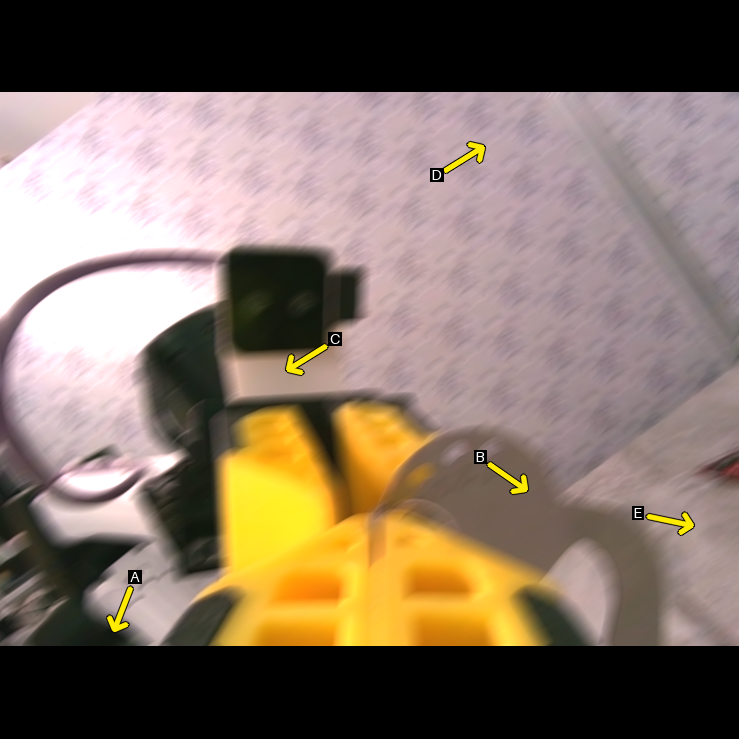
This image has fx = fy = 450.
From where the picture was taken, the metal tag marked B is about 10.8 cm away.
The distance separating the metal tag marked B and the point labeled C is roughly 10.7 cm.
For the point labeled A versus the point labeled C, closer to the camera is the point labeled C.
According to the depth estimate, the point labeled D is 72.4 cm from the camera.
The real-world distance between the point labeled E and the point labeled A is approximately 60.1 cm.
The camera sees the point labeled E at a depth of 47.5 cm.
